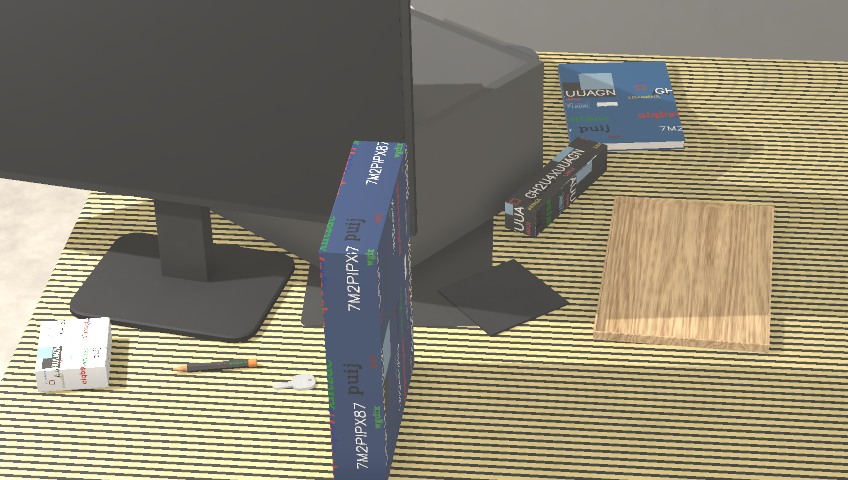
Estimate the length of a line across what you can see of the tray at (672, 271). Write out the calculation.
Real size ~ 18.7 cm
Edge pixels: (604, 266), (771, 279)
Size in pixels = sqrt((771 - 604)**2 + (279 - 266)**2) = 168 px
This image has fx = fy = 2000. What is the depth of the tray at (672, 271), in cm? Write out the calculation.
Distance from the camera = focal length * real size / size in pixels = 2000 * 18.7 / 168 = 222.6 cm
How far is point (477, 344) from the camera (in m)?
2.145
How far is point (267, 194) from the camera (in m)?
2.134
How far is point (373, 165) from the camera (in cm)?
193.5
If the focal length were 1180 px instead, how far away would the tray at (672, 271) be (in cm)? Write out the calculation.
Distance from the camera = focal length * real size / size in pixels = 1180 * 18.7 / 168 = 131.3 cm
